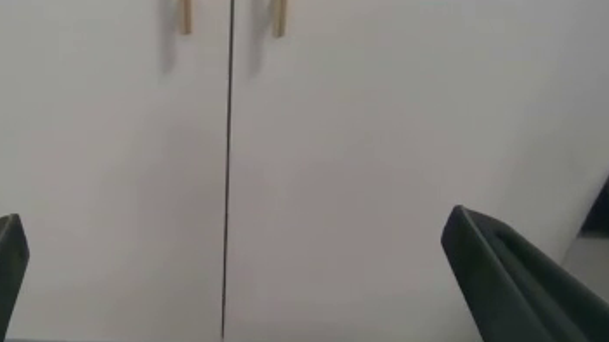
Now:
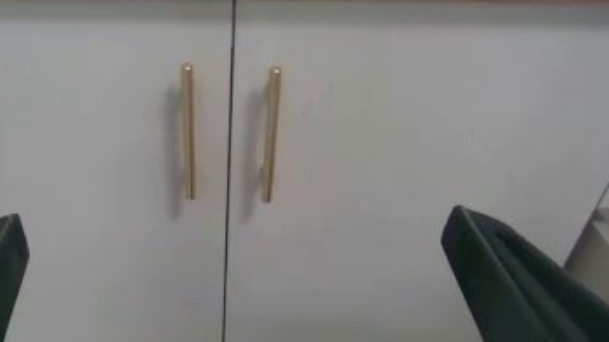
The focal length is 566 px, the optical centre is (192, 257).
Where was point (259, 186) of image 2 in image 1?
[269, 24]
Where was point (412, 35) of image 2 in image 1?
out of view
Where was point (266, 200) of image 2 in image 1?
[278, 35]
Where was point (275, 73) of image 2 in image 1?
out of view
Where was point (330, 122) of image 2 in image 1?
out of view
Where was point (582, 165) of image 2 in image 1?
out of view
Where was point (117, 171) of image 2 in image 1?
[98, 5]
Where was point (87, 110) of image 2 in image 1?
out of view
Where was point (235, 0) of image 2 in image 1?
out of view
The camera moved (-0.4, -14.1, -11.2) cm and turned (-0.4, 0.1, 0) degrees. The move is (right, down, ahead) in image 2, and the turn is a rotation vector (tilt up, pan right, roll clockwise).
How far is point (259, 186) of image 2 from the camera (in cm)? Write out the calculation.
In image 1: (269, 24)
Lens distortion: small
Without the rotation = (269, 24) rotated by (0.4, -0.1, 0) degrees = (268, 19)
Shift in y = 19 − 186 = -167 px
Pixels from centre = 19 − 257 = -238 px
Depth = (focal length × move down − pixels from centre × move ahead) ÷ shift = (566 × (-14.1) − (-238) × (-11.2)) ÷ (-167) = (-7980.6 − 2665.6) ÷ (-167) = -10646.2 ÷ (-167) = 63.7 cm
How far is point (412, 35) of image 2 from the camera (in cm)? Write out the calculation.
In image 1: out of view, so can't triangulate
Estimated depth ≈ 50.8 cm
